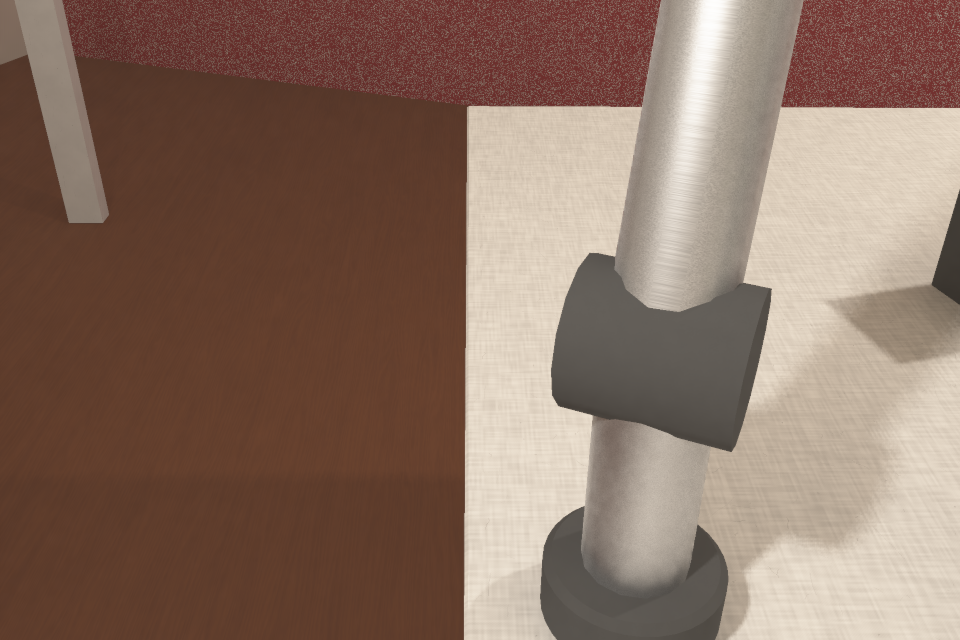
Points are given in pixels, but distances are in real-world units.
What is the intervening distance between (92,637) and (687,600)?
111.7 cm

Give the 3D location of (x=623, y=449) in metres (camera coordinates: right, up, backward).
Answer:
(0.058, -0.053, -0.385)

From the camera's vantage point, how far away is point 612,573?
16.59 inches

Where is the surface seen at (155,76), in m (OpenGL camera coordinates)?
(-1.172, 0.879, -3.411)

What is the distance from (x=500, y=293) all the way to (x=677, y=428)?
0.371 m

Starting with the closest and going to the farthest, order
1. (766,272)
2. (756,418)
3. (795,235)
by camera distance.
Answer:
(756,418) < (766,272) < (795,235)

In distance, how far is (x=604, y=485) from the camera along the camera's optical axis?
0.402 m

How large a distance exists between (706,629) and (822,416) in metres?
0.221

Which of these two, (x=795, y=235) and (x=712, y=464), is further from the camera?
(x=795, y=235)

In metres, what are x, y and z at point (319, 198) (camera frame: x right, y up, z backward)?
(-0.429, 0.325, -2.525)

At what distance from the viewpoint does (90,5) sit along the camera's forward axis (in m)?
3.481

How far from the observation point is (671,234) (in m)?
0.348

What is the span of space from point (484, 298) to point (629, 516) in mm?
337

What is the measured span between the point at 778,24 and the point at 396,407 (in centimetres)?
145.9

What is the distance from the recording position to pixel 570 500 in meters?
0.528

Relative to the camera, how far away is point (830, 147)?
0.986 metres

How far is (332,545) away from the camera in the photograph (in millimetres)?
1445

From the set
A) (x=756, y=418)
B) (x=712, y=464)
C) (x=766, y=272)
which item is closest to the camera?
(x=712, y=464)

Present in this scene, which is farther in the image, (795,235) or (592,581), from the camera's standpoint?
(795,235)

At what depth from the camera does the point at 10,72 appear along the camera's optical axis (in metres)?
3.438

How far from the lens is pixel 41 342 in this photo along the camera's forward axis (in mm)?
1920

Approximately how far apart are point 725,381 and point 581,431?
9.58 inches
